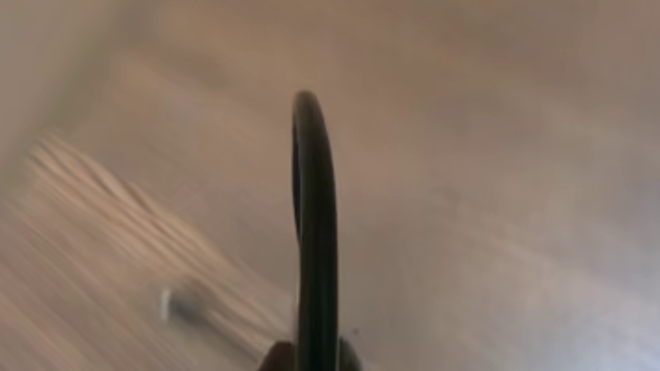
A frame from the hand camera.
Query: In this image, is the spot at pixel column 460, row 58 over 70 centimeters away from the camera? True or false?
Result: False.
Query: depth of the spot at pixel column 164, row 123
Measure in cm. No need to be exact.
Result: About 49 centimeters.
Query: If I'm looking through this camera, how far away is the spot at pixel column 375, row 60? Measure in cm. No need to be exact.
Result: Around 46 centimeters.
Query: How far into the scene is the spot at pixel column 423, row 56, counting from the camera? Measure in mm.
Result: The camera is 456 millimeters from the spot at pixel column 423, row 56.
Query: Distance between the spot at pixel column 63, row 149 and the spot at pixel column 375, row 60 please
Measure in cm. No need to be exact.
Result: I get 27 centimeters.
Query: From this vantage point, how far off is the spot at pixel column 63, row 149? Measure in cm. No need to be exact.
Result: It's 50 centimeters away.
